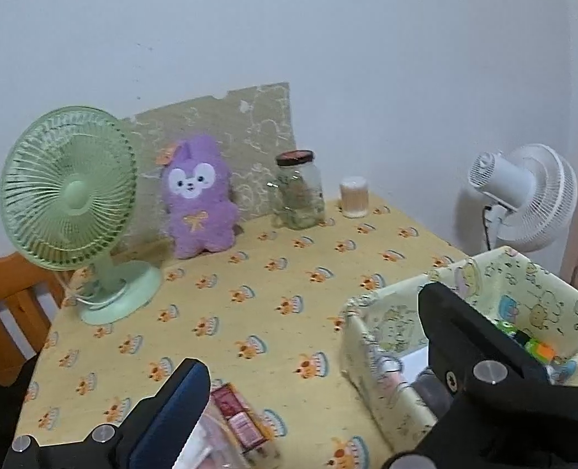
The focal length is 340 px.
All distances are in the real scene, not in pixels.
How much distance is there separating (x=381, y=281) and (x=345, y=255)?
93mm

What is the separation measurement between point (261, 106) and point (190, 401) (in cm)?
64.8

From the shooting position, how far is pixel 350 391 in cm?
30.1

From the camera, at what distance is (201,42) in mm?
581

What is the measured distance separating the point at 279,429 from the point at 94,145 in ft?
1.309

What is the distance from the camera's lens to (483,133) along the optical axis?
804mm

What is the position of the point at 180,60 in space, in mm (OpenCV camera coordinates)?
(-225, -340, 584)

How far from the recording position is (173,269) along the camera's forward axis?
59.8cm

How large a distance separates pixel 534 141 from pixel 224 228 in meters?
0.966

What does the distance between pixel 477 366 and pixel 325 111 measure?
27.69 inches

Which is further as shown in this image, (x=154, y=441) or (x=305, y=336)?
(x=305, y=336)

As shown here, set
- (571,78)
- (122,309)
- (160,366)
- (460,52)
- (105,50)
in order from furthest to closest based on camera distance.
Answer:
(571,78), (460,52), (105,50), (122,309), (160,366)

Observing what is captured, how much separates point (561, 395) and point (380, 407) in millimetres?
211

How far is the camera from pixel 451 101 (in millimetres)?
747

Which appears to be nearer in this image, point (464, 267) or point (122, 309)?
point (464, 267)

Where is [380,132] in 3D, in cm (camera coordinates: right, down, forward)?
(20.3, -23.8, 74.2)

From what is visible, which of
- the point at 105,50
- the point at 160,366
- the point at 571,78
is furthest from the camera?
the point at 571,78

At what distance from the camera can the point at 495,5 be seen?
651 millimetres

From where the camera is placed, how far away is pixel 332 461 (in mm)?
235

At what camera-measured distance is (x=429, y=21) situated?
2.139ft

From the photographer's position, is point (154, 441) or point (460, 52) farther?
point (460, 52)

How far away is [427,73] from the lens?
2.316 ft

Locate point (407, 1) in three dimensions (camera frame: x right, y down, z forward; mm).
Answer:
(244, -553, 623)
